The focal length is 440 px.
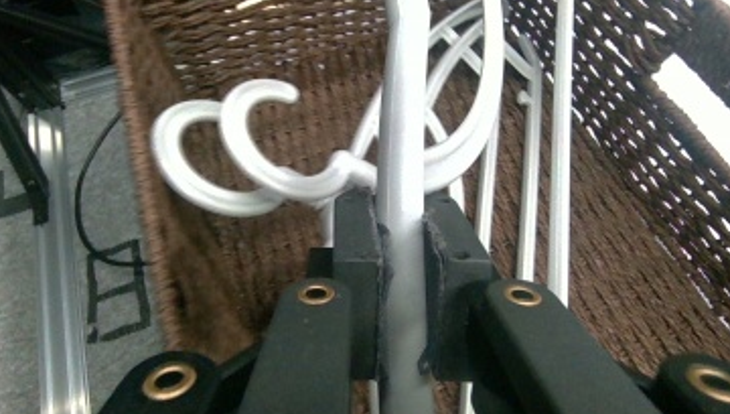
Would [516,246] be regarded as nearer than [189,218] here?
No

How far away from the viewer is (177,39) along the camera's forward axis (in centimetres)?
26.8

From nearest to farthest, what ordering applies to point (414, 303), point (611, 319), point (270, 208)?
point (414, 303)
point (270, 208)
point (611, 319)

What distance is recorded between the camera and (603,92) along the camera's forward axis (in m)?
0.275

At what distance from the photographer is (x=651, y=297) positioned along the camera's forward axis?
0.254 meters

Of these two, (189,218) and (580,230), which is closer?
(189,218)

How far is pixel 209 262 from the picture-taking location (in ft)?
0.705

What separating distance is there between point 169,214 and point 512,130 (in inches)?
9.01

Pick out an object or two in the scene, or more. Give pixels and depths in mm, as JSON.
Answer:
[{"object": "metal frame rail", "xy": [59, 279], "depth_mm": 945}]

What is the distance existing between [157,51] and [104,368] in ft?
2.816

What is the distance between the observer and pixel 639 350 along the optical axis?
24.2 cm

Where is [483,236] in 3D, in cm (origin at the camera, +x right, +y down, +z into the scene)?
(7.1, 1.7, 26.6)

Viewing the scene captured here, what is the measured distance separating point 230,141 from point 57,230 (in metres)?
1.045

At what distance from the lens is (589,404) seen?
0.051 meters

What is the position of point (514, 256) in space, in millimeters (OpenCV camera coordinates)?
(89, 30, 267)

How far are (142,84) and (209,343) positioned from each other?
0.119 m

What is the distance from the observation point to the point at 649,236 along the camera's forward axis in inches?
10.61

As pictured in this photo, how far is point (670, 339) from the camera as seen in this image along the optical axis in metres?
0.244
